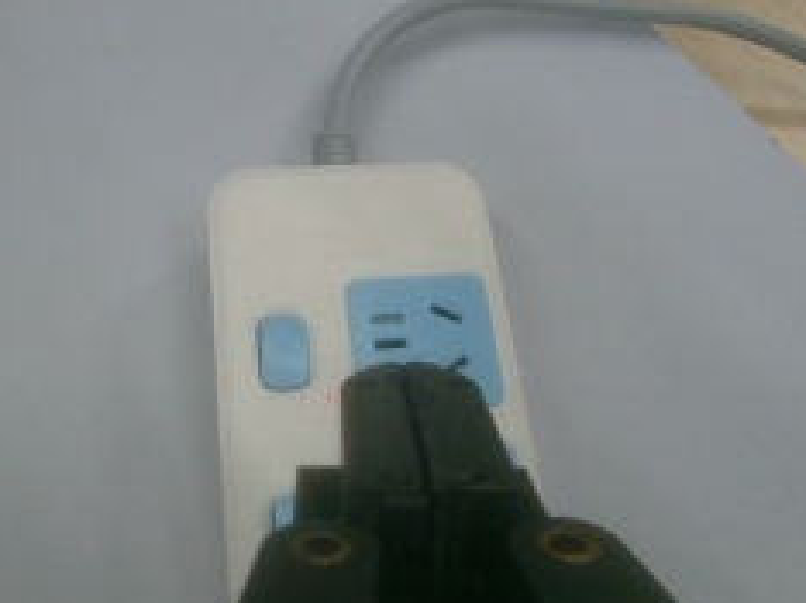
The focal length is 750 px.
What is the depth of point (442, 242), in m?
0.19
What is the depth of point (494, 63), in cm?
24.6
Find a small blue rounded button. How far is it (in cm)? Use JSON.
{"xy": [280, 353], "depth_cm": 17.3}
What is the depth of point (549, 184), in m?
0.23
